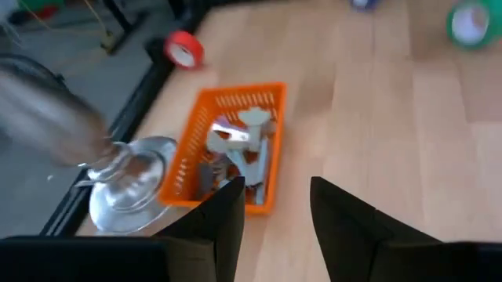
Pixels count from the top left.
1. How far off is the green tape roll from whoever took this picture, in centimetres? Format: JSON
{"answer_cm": 29.5}
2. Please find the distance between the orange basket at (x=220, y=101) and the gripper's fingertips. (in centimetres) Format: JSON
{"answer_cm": 23.3}
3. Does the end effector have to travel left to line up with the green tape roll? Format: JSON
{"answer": false}
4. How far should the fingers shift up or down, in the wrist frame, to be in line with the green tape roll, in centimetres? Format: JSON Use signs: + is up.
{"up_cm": 9.5}
